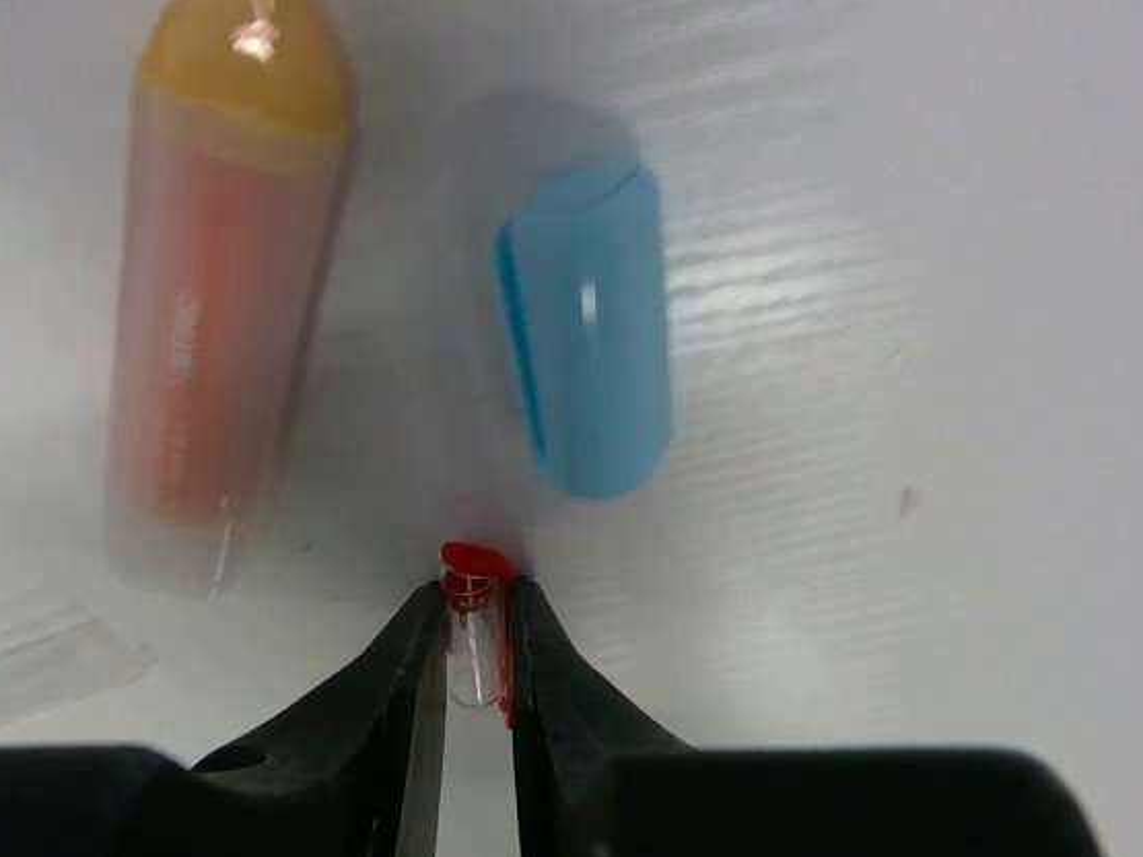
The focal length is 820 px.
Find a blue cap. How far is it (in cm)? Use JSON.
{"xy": [579, 254], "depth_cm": 9.4}
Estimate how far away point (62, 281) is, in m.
0.113
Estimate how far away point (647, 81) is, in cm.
9.7
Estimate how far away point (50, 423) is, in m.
0.128
